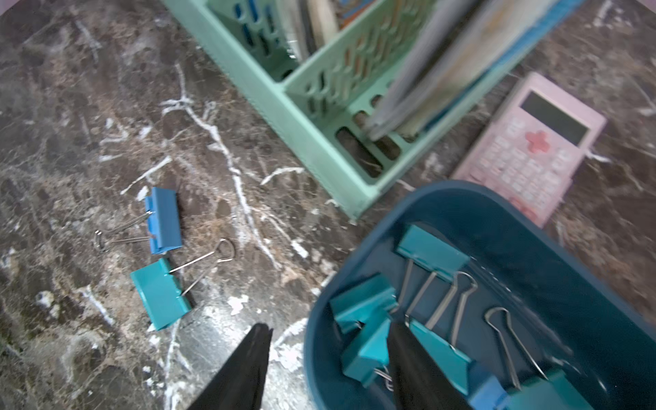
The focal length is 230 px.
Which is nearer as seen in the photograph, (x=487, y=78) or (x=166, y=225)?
(x=487, y=78)

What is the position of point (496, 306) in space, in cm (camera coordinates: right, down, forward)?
(14.5, 8.0, 19.4)

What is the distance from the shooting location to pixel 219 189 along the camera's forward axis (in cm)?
22.0

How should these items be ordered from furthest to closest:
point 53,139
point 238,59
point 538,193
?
point 53,139 > point 538,193 > point 238,59

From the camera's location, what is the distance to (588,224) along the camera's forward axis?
0.677ft

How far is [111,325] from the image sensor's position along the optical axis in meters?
0.202

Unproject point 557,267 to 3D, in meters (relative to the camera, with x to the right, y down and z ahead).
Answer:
(0.147, 0.036, 0.146)

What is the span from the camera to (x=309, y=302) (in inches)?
7.92

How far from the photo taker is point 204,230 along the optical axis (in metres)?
0.214

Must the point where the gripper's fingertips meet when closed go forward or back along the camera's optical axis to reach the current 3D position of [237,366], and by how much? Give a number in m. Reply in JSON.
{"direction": "back", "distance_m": 0.026}

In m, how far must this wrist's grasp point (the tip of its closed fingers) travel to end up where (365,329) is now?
0.100

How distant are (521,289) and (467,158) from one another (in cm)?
11.0

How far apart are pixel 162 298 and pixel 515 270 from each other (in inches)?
11.19

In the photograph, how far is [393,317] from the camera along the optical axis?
0.195 m

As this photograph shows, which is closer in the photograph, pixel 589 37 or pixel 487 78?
pixel 487 78

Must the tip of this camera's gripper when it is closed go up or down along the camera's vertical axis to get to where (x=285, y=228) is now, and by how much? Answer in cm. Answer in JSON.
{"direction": "up", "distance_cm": 3.1}

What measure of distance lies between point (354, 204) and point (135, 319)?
21.3 centimetres

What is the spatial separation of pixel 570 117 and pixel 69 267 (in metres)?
0.476

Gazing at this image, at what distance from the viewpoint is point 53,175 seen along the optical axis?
0.227 m

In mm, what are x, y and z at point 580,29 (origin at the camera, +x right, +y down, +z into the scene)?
(267, -172, 240)

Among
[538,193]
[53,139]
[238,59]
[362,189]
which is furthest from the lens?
[53,139]

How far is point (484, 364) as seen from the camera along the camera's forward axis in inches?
7.37

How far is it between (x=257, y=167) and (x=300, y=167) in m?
0.043

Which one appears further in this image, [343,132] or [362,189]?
[343,132]

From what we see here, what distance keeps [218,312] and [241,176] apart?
0.379ft

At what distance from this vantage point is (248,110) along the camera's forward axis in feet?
0.767

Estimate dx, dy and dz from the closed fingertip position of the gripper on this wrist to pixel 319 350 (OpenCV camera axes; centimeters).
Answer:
(-0.4, 3.9, 5.7)
